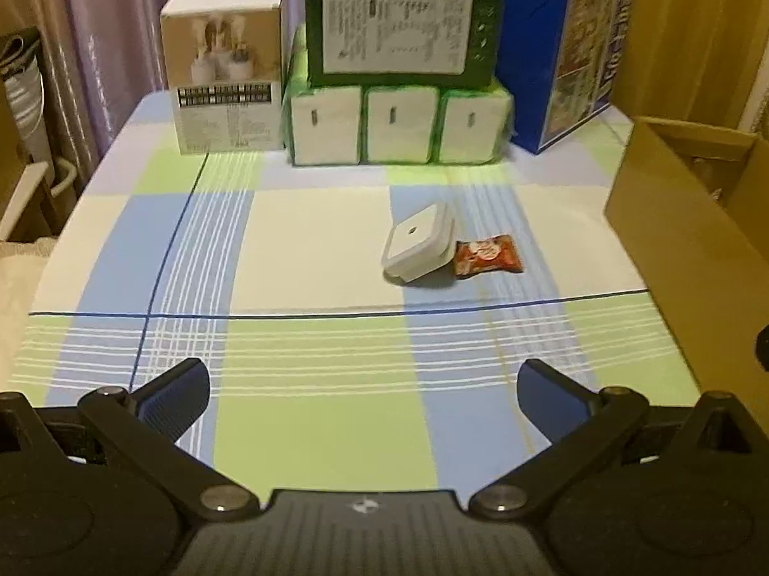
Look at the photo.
Measuring sideways from the blue carton at (567, 55), which edge of the frame, left or right, could a ruler reach only in the longest distance?
(A) left
(B) right
(A) left
If this photo were rotated a quarter turn anticlockwise, which part would the blue carton at (567, 55) end up in, bottom or top?
(A) bottom
(B) top
(B) top
